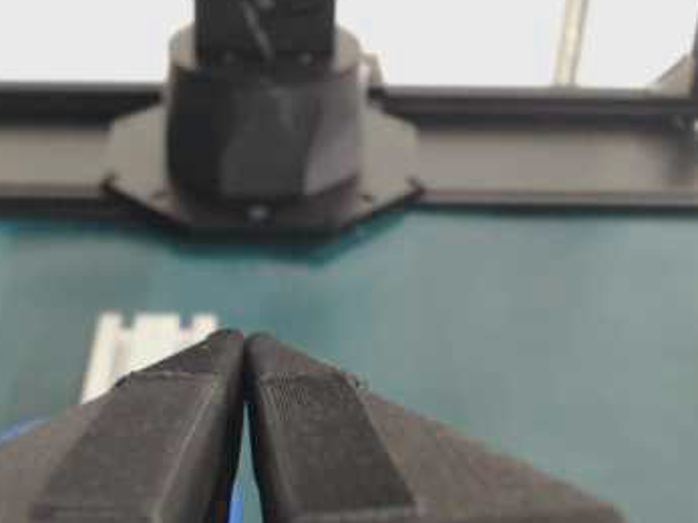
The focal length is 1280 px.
Query: What's the z-distance of the spot at pixel x=560, y=318 from the camera? Use a full sentence.
Result: The camera sees the spot at pixel x=560, y=318 at a depth of 0.73 metres.
Query: Which of these is closer to the viewer: the spot at pixel x=429, y=75 or the spot at pixel x=111, y=363? Use a full sentence.
Result: Of the spot at pixel x=429, y=75 and the spot at pixel x=111, y=363, the shallower in depth is the spot at pixel x=111, y=363.
Query: Determine whether the spot at pixel x=97, y=503 or the spot at pixel x=451, y=37 is closer to the camera. Use a full sentence.
Result: Out of the spot at pixel x=97, y=503 and the spot at pixel x=451, y=37, closest to the camera is the spot at pixel x=97, y=503.
Query: Depth estimate for the spot at pixel x=556, y=47, please. Use a full sentence.
Result: Seen from the camera, the spot at pixel x=556, y=47 lies at a depth of 1.22 metres.
Query: dist the spot at pixel x=564, y=17 to the spot at pixel x=111, y=363? Use a full sentence.
Result: Between the spot at pixel x=564, y=17 and the spot at pixel x=111, y=363, the distance is 0.68 metres.
